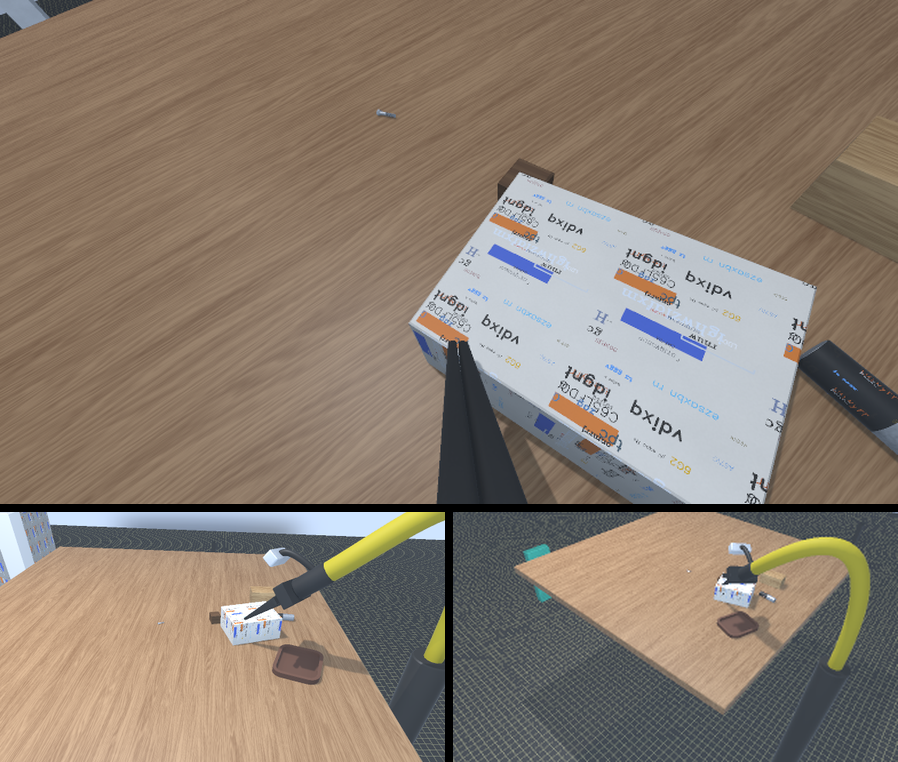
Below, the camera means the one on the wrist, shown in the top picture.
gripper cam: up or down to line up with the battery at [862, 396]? down
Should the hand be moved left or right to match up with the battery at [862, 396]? right
